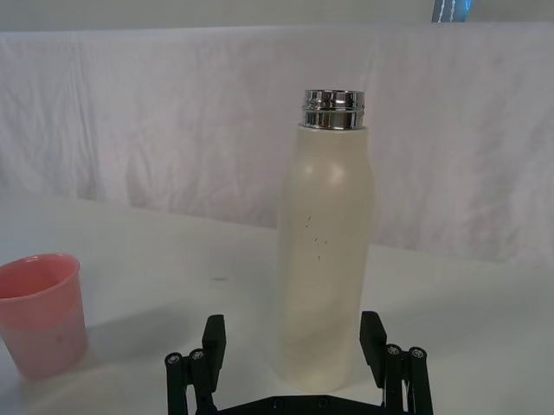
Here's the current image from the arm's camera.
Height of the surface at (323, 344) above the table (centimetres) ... 5
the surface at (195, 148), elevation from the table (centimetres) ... 11
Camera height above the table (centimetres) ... 23
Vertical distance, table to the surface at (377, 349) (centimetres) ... 13
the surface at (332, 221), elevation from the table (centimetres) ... 15
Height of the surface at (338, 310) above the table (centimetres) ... 8
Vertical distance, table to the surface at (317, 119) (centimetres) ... 21
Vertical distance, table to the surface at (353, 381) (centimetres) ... 0
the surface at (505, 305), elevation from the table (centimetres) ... 0
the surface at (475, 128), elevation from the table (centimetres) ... 17
